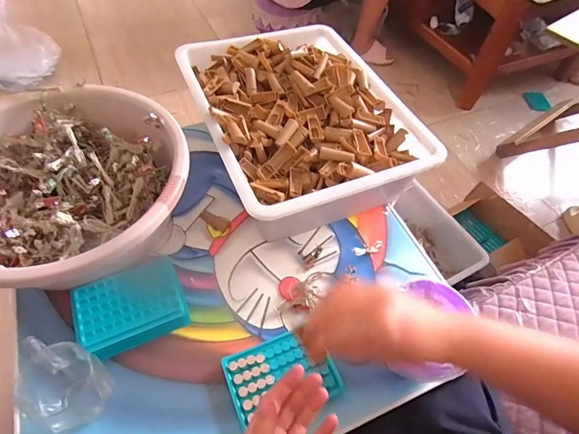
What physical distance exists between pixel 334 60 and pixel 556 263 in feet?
1.901

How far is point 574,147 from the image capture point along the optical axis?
1.629m

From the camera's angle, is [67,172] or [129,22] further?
[129,22]

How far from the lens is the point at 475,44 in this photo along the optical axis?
1778mm

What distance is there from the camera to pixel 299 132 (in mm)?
568

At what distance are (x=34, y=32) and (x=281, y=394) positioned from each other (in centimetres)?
188.9

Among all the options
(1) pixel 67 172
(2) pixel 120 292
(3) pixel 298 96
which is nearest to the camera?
(2) pixel 120 292

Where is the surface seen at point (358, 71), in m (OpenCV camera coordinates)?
(0.127, -0.266, 0.676)

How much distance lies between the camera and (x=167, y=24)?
6.431 ft

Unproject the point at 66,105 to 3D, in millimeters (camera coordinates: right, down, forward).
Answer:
(-346, -173, 576)

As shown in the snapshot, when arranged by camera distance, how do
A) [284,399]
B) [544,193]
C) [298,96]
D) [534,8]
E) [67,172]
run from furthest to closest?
[544,193] > [534,8] > [298,96] > [67,172] > [284,399]

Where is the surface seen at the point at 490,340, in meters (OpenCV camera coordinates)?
(0.173, 0.106, 0.319)

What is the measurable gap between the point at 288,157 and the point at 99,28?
1.767 metres

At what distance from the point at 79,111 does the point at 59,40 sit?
1492 mm

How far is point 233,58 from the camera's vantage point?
26.27 inches

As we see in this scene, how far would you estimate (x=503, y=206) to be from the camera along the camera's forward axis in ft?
3.565

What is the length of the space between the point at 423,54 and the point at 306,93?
1519 millimetres

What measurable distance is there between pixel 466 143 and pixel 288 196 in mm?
1307

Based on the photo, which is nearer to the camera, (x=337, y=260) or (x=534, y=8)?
(x=337, y=260)

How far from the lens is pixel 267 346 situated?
1.595 feet

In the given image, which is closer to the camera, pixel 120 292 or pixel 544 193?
pixel 120 292

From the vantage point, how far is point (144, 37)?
1.851 metres

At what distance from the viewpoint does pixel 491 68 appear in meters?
1.622
